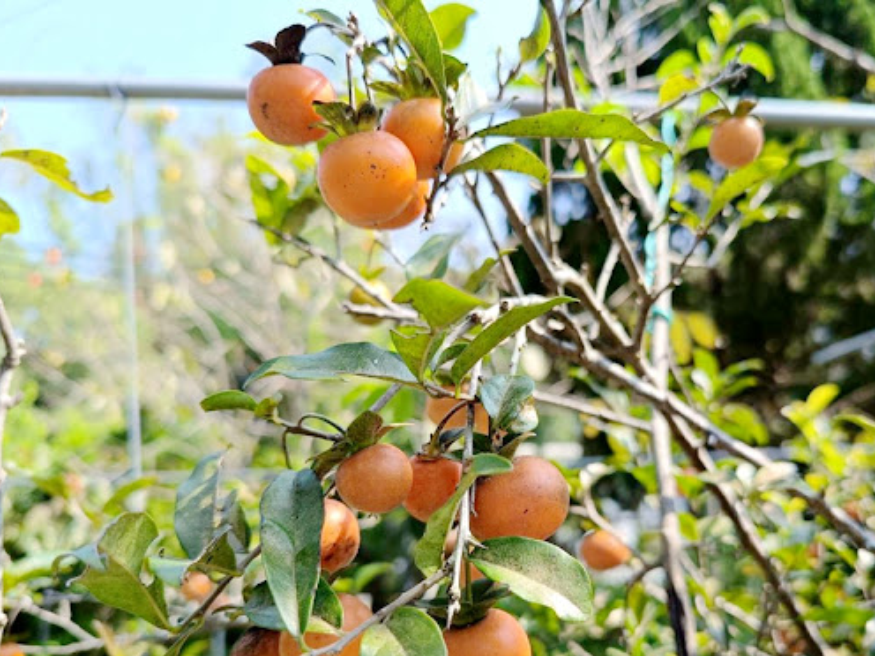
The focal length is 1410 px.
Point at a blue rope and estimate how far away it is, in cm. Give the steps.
Pixel: (662, 210)
Endpoints: (651, 320), (669, 115)
Apparent size = sqrt((669 - 651)**2 + (320 - 115)**2) = 206 px
True size ~ 15.3 cm
Distance = focal length * true size / apparent size = 1410 * 15.3 / 206 = 104.7 cm
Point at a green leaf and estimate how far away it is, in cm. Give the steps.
Pixel: (574, 127)
Endpoints: (475, 133), (664, 143)
Apparent size = sqrt((664 - 475)**2 + (143 - 133)**2) = 189 px
True size ~ 9.6 cm
Distance = focal length * true size / apparent size = 1410 * 9.6 / 189 = 71.6 cm
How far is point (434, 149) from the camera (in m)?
0.732
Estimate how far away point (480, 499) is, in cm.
67.7
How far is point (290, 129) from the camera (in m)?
0.759
